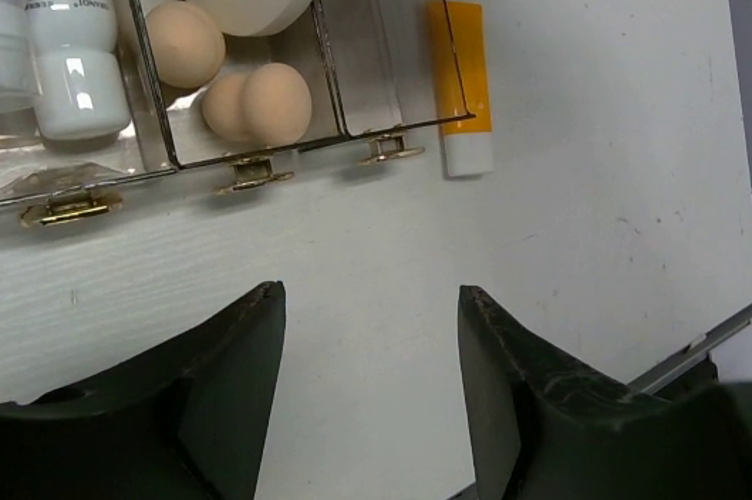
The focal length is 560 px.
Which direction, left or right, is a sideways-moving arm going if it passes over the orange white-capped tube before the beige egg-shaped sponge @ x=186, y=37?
Left
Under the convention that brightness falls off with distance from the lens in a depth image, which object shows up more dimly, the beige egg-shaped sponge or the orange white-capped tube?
The orange white-capped tube
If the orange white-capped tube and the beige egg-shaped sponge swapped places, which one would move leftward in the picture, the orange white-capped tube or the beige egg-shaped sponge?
The orange white-capped tube
